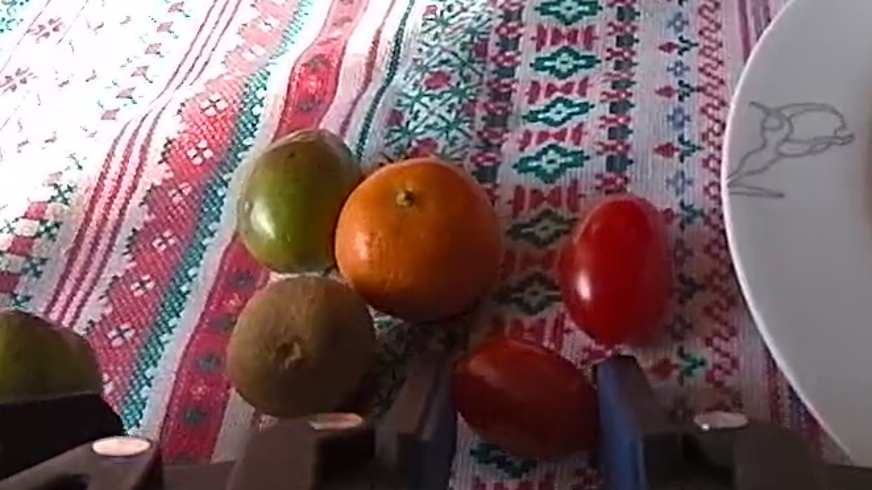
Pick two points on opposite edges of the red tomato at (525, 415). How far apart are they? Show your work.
Actual size ≈ 2.1 cm
Opposite edges: (525, 339), (525, 460)
Apparent size = 460 - 339 = 121 px
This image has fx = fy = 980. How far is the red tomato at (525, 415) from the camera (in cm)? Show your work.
Distance = focal length · actual size / apparent size = 980 · 2.1 / 121 = 17.0 cm
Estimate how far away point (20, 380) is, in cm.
14.8
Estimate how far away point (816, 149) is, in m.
0.191
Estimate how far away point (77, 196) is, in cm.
24.3
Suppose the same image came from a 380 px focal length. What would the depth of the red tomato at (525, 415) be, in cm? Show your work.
Distance = focal length · actual size / apparent size = 380 · 2.1 / 121 = 6.6 cm
